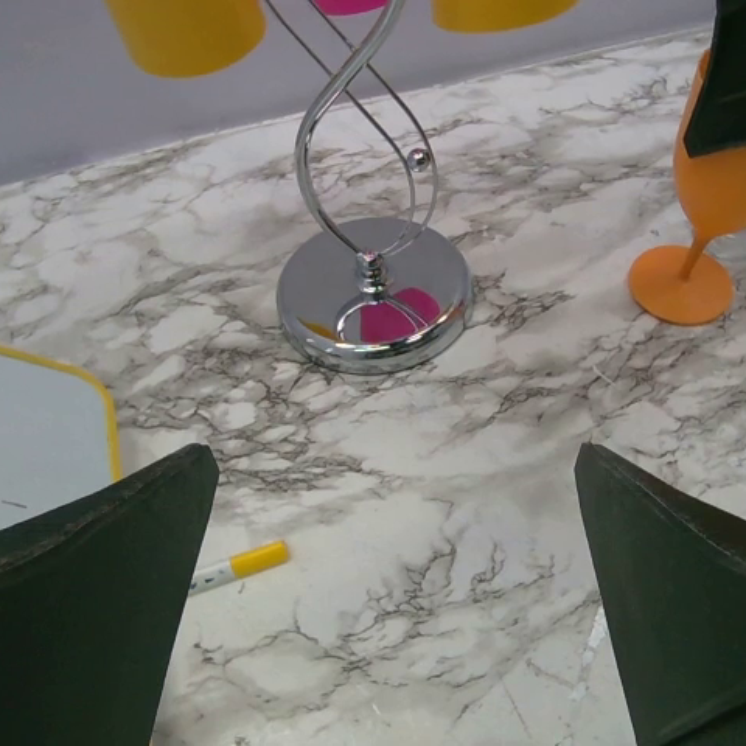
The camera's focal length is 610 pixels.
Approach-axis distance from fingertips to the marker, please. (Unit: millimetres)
63mm
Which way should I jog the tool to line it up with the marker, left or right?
left
